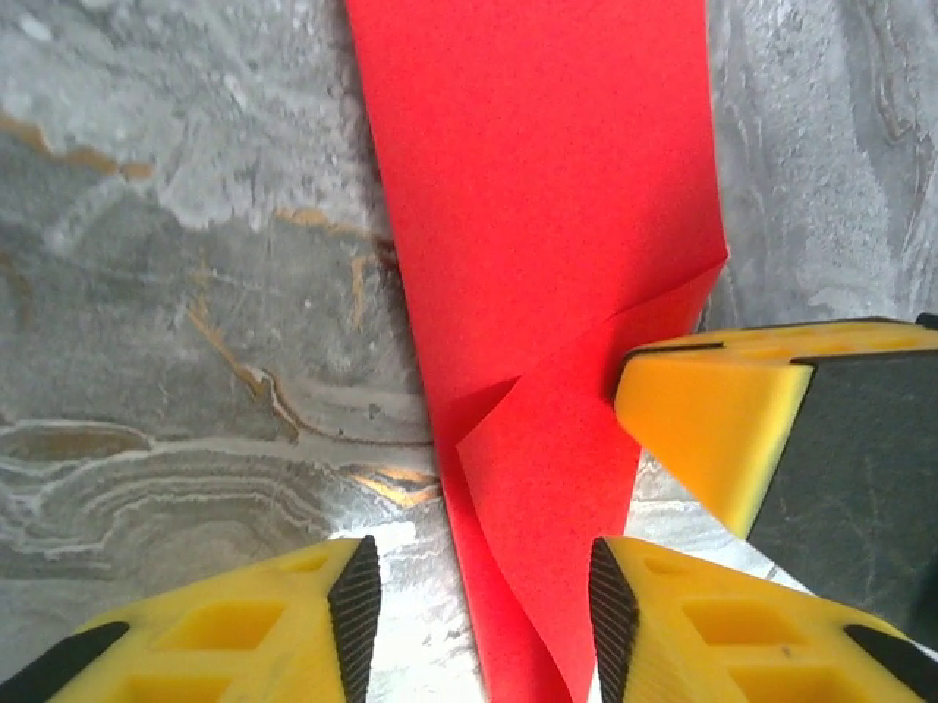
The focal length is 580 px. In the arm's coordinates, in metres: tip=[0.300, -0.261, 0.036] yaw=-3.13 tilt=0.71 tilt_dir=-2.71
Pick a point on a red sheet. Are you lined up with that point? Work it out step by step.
Red sheet: pixel (543, 131)
Where the gripper would land if lowered straight down: (415, 520)
Error right in the picture ~ 0.028 m
Error up in the picture ~ 0.073 m
Picture right, in the arm's axes = (cos(yaw), sin(yaw)) = (cos(-3.13), sin(-3.13)) = (-1.000, -0.012)
Picture up, in the arm's axes = (-sin(yaw), cos(yaw)) = (0.012, -1.000)
Move = error right * picture right + error up * picture up = 0.028 * (-1.000, -0.012) + 0.073 * (0.012, -1.000) = (-0.027, -0.073) m
New position = tip + move = (0.300, -0.261) + (-0.027, -0.073) = (0.273, -0.334) m
Distance to move = sqrt((-0.027)**2 + (-0.073)**2) = 0.078 m
Lined up (within 0.02 m)? 0.078 >= 0.02, so no
